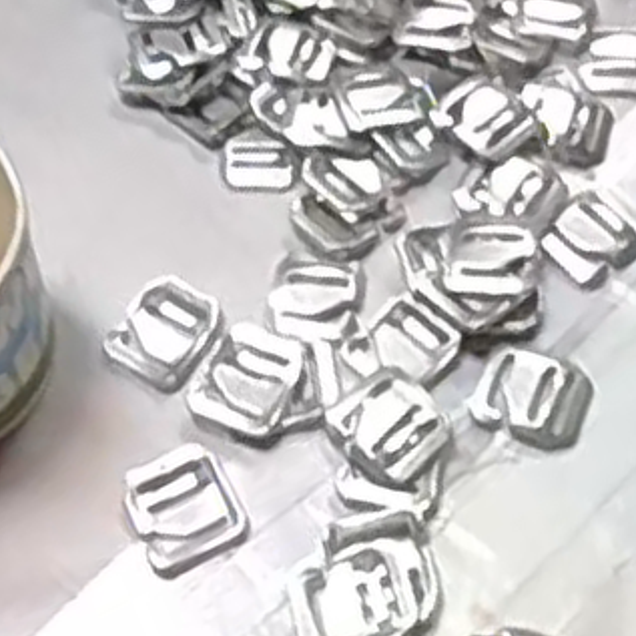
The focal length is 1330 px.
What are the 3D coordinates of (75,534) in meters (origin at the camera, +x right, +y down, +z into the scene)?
(-0.074, 0.065, 0.426)

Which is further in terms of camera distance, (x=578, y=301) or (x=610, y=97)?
(x=610, y=97)

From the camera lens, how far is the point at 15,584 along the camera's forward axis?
421 millimetres

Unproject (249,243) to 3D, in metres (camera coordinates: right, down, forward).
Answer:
(-0.024, -0.026, 0.475)

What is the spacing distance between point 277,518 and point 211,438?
35 millimetres

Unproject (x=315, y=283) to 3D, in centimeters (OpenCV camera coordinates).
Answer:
(-0.1, -1.2, 46.3)

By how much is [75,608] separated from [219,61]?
21.2 centimetres

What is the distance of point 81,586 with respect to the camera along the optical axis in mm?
416

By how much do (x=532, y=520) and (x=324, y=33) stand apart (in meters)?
0.209

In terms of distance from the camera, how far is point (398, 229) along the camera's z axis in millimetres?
471

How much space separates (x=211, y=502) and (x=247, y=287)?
0.078 metres

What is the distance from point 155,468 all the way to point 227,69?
16.3 centimetres

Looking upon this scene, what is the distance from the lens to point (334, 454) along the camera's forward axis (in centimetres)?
42.9

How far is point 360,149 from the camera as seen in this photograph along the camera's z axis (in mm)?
488

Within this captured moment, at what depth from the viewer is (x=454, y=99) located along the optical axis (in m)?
0.488

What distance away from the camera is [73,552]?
423 mm

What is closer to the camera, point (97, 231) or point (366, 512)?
point (366, 512)

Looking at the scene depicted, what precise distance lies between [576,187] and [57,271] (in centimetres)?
19.0

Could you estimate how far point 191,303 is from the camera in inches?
18.24

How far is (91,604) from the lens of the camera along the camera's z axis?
41.3 centimetres
